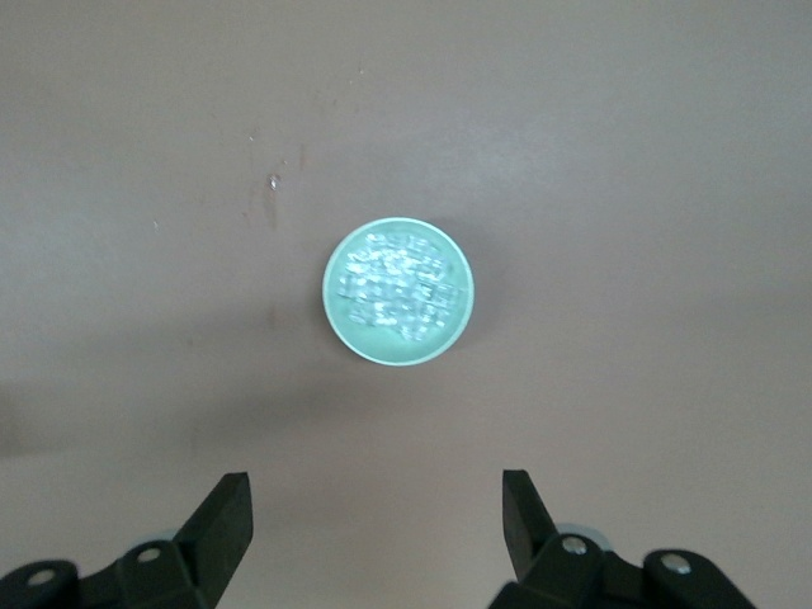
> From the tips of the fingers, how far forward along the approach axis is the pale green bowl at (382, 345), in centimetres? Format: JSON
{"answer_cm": 31.5}
